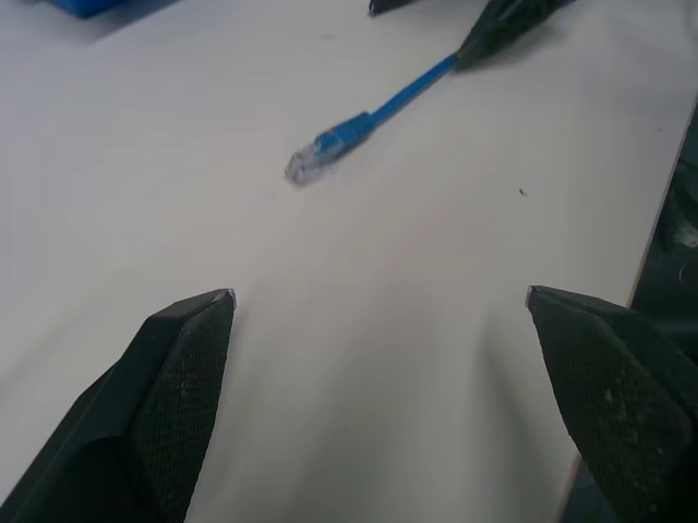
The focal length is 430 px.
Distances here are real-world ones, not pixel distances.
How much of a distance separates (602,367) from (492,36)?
0.18 metres

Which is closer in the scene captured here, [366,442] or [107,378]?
[107,378]

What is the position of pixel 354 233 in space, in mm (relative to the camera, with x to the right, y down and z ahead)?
(2, -10, 147)

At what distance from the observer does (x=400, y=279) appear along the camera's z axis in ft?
0.45

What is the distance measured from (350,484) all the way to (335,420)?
15 mm

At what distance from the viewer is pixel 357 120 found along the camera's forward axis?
0.565ft

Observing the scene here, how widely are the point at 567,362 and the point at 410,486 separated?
1.92 inches

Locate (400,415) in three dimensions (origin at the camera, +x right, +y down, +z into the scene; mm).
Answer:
(14, 40, 112)

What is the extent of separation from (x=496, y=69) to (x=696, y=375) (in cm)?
19.1

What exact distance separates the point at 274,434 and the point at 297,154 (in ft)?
0.33

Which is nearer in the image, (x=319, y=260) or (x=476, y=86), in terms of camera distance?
(x=319, y=260)

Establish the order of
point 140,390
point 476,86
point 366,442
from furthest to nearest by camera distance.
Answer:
point 476,86 → point 366,442 → point 140,390

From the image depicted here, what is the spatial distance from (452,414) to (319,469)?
0.04 m

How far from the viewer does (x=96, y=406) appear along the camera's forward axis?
59mm

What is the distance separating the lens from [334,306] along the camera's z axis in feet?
0.42

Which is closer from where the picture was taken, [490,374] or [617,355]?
[617,355]

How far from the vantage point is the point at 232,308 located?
3.95 inches

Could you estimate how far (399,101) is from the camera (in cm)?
18.9

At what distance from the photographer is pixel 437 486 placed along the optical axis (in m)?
0.10

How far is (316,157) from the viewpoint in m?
0.16

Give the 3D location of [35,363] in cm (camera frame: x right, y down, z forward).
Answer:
(-8.2, 2.7, 11.1)

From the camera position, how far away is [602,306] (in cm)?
7.9

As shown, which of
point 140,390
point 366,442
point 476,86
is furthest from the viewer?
point 476,86
